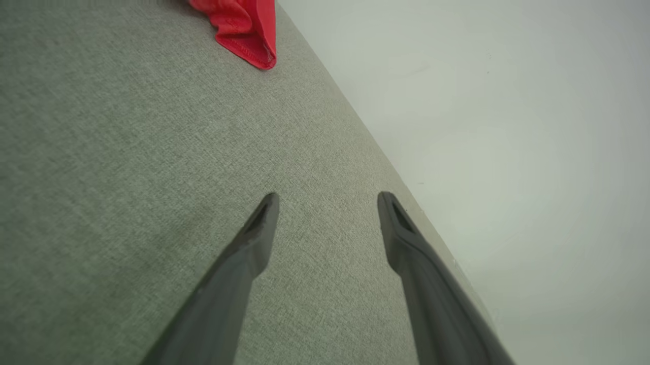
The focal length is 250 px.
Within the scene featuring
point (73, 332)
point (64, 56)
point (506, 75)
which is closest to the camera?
point (73, 332)

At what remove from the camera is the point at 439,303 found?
0.063 metres

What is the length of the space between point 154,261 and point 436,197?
0.692 metres

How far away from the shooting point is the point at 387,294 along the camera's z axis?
23.5cm

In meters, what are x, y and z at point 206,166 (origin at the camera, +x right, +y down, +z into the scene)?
(-0.070, -0.017, 0.146)

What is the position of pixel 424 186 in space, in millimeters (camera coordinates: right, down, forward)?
(275, -22, 674)

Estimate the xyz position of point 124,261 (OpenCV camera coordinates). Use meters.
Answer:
(-0.088, 0.030, 0.106)

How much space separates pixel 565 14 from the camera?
0.432 m

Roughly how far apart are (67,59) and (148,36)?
2.01 inches

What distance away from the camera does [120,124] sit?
0.119 meters

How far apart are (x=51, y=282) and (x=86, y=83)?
9.2cm

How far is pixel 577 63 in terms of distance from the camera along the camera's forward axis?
0.468 meters

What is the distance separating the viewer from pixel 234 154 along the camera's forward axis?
0.537 feet

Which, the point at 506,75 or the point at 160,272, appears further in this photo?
the point at 506,75

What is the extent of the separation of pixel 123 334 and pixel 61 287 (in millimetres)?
30

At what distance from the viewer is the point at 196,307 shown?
6.0cm

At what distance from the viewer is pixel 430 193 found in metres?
0.681

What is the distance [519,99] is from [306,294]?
2.084 feet

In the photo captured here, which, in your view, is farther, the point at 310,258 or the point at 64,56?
the point at 310,258

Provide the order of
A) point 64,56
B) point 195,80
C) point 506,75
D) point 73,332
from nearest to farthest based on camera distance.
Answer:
point 73,332, point 64,56, point 195,80, point 506,75

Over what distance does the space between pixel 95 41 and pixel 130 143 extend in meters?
0.061

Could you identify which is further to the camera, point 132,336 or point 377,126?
point 377,126

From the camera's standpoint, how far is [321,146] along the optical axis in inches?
9.74
